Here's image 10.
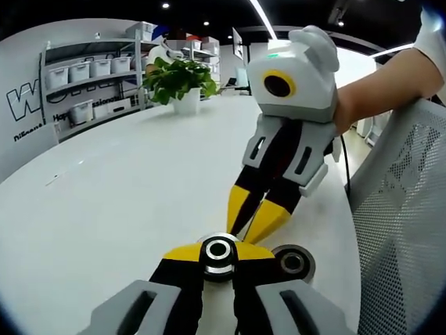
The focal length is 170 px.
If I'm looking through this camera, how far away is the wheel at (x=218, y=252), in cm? 12.4
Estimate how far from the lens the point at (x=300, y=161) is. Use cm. 12.7
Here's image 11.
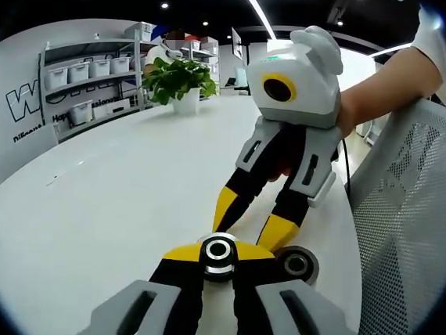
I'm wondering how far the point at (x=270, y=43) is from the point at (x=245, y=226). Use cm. 593.8
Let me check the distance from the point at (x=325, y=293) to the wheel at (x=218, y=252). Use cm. 10.1
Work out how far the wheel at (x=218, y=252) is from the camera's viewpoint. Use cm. 12.2
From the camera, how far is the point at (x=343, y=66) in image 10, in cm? 359.3
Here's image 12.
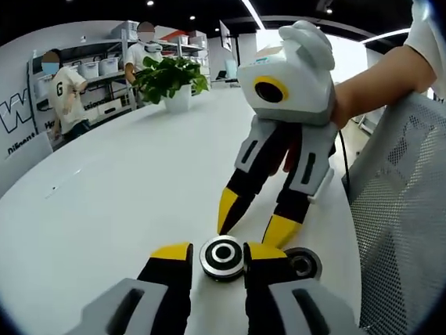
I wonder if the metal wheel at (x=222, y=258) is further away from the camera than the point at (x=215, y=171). no
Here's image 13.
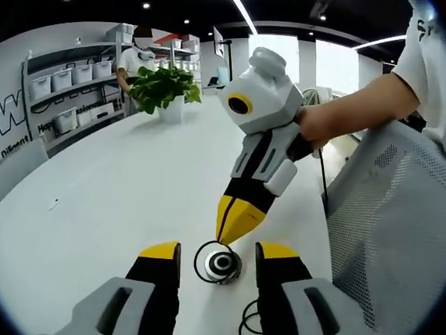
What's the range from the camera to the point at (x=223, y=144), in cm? 49.2
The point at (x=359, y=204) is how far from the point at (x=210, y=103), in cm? 122.2
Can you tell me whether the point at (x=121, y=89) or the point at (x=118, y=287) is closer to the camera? point at (x=118, y=287)
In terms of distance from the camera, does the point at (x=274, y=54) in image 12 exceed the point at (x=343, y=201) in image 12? no
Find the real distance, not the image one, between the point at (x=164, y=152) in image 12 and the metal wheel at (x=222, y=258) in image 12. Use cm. 29.2
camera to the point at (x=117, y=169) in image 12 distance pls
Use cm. 31.4
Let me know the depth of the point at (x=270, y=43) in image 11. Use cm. 416.0
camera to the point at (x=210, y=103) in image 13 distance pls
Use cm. 122.7
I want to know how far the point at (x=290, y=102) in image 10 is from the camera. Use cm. 12.5
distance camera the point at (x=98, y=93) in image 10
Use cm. 186.6
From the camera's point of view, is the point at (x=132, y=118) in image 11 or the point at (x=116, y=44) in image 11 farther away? point at (x=116, y=44) in image 11
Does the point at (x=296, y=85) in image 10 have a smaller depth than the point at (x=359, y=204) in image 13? yes
